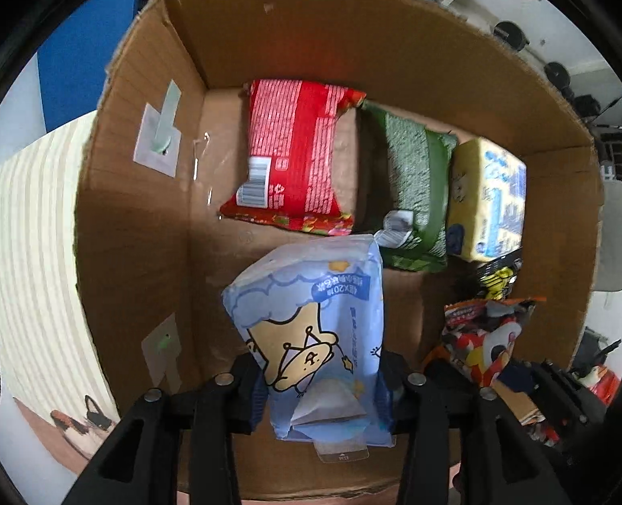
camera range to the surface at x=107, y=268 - 0.072 metres
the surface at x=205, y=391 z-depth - 0.066 metres
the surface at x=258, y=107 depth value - 0.123 metres
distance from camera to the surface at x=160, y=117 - 0.093 metres
